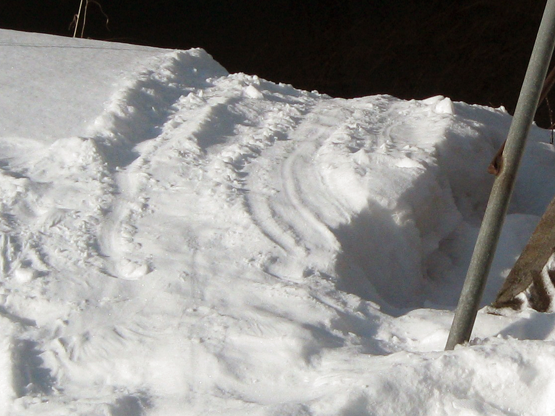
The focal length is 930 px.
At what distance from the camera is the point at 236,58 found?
19.3 ft

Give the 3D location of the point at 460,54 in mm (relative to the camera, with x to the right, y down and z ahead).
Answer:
(1164, -977, 5875)

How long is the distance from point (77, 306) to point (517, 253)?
1.40 metres

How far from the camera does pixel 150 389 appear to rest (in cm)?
197

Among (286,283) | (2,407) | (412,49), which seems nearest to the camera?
(2,407)

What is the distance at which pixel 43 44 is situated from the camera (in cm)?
348

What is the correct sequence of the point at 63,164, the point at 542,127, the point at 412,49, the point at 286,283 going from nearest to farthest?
1. the point at 286,283
2. the point at 63,164
3. the point at 542,127
4. the point at 412,49

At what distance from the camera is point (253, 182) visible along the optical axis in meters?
2.68

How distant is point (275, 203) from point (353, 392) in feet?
2.87

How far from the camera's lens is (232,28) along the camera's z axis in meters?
5.98

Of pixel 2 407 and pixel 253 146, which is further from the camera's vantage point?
pixel 253 146

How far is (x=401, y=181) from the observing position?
275 cm

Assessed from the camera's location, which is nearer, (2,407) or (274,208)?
(2,407)

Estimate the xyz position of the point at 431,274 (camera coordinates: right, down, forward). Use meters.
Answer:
(0.47, 0.20, 2.82)

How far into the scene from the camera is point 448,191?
297 centimetres

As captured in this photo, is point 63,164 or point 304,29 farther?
point 304,29

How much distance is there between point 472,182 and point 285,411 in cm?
158

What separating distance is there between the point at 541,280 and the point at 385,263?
0.48m

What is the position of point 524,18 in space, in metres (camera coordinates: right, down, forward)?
(1.61, -1.23, 6.00)

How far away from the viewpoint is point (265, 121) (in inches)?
122

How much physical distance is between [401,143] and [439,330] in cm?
97

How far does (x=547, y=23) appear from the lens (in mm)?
1820

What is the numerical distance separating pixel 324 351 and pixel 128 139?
1.14 m
